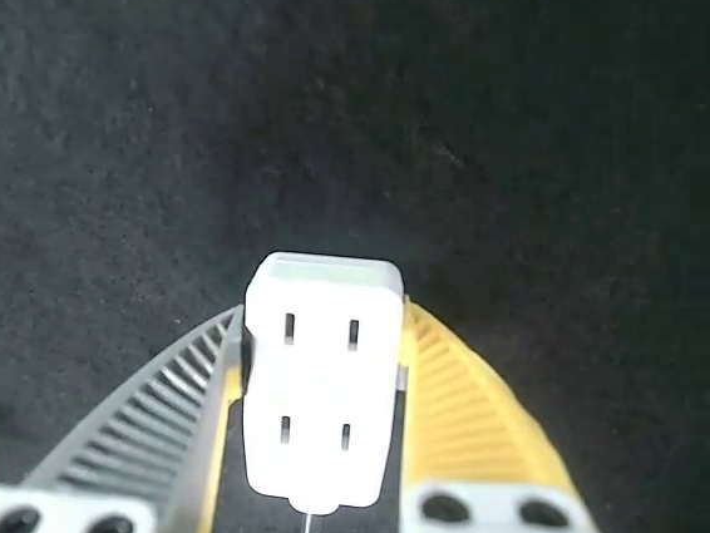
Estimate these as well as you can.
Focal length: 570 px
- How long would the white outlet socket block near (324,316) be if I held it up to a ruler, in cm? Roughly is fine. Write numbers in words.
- five centimetres
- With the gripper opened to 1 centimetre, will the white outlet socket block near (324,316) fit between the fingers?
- nope
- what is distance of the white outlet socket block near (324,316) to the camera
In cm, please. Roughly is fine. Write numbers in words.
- eleven centimetres
